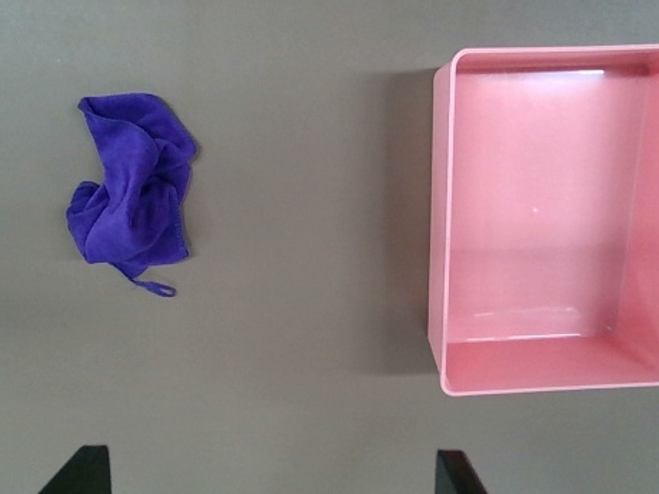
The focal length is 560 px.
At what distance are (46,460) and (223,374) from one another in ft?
0.810

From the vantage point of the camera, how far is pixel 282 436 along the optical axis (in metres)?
0.659

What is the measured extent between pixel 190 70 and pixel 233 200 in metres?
0.136

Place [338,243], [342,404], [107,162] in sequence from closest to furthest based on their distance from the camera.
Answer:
[107,162]
[338,243]
[342,404]

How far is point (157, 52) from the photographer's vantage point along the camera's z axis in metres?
0.541

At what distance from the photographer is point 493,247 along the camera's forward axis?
0.610 metres

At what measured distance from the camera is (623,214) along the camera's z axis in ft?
1.999

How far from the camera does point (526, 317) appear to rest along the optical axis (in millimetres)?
633

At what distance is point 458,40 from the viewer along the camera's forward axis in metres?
0.553

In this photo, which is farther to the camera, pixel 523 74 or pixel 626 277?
pixel 626 277

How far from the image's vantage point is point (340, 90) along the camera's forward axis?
0.560 m

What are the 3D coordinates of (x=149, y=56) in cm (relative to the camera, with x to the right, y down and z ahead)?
(-17.7, -18.8, 54.2)

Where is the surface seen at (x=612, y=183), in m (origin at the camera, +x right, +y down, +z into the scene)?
(0.303, -0.068, 0.599)

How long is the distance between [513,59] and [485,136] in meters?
0.087

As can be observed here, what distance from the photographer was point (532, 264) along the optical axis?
0.617 metres

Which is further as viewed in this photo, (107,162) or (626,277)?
(626,277)

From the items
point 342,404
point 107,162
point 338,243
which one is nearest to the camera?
point 107,162

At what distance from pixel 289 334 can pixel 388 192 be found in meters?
0.194

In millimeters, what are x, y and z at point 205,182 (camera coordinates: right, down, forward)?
(-130, -68, 577)

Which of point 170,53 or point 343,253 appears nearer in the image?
point 170,53

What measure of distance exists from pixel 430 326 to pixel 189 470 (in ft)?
1.125

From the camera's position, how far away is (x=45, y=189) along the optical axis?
56.8 cm

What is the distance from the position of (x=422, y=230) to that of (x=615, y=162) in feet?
0.709
